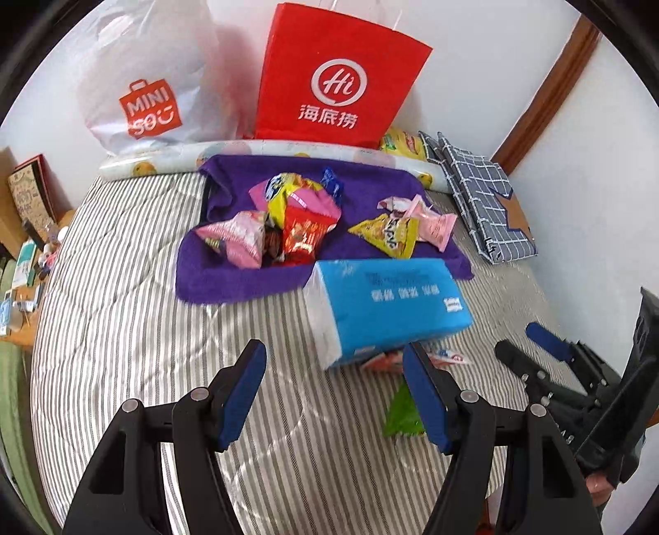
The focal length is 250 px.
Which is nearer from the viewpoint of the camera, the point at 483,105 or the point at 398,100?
the point at 398,100

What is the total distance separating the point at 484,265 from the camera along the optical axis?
400 mm

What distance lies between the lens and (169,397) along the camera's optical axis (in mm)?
167

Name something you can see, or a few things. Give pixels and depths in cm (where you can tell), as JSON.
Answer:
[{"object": "bed", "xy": [123, 329], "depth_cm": 18.1}, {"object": "white bag", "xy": [156, 70]}, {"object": "checked fabric", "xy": [482, 198]}, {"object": "red bag", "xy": [338, 74], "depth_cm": 28.6}, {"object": "purple towel", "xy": [230, 284], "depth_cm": 21.6}, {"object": "tissue pack", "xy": [391, 305], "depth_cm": 21.3}]

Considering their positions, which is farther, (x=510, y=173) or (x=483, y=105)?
(x=510, y=173)

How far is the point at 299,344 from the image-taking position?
0.234 m

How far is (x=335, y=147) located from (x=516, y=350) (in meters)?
0.368

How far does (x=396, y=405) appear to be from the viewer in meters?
0.218

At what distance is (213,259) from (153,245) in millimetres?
104

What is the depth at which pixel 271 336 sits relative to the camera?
0.231 metres

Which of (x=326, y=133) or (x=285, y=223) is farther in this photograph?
(x=326, y=133)

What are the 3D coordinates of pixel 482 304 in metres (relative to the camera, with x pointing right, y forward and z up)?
(0.227, 0.342, -0.037)

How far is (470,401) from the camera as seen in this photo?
0.069 metres

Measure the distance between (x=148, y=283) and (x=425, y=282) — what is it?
289mm

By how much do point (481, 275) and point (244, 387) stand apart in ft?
1.343

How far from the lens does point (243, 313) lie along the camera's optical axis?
0.767ft

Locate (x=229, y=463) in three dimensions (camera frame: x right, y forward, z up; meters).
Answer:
(-0.086, 0.154, -0.149)

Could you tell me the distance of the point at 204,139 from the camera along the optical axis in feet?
0.992
